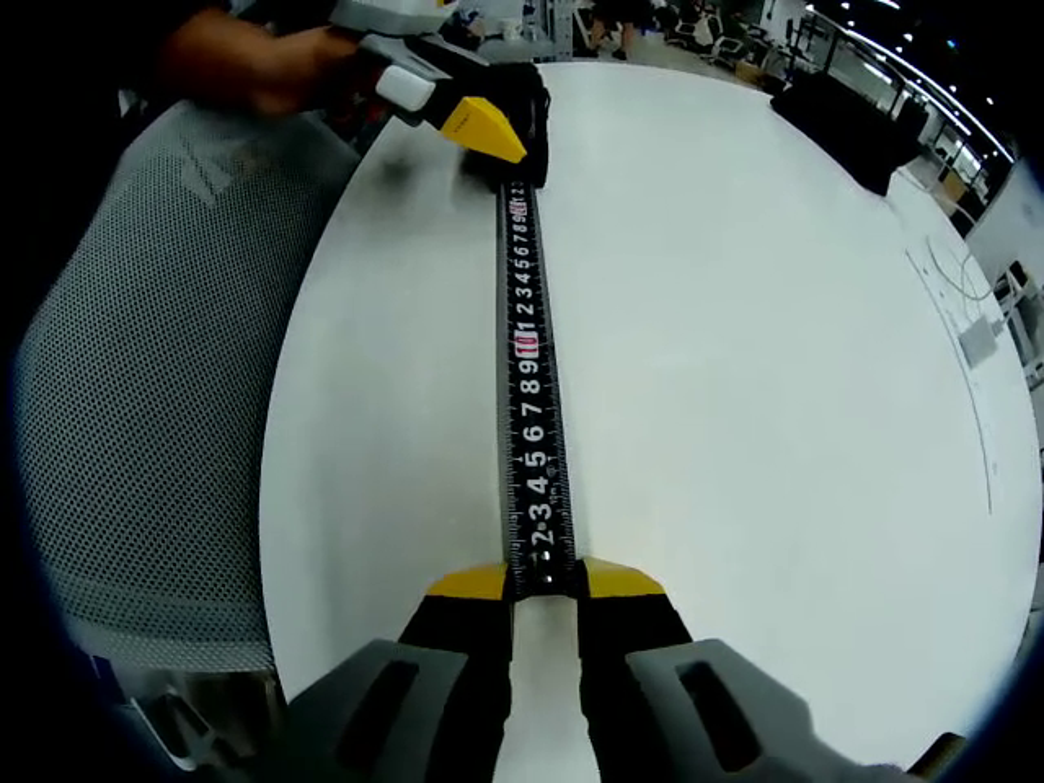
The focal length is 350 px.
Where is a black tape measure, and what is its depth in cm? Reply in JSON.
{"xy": [539, 513], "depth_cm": 11.9}
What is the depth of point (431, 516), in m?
0.134
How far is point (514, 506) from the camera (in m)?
0.119
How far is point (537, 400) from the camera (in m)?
0.136
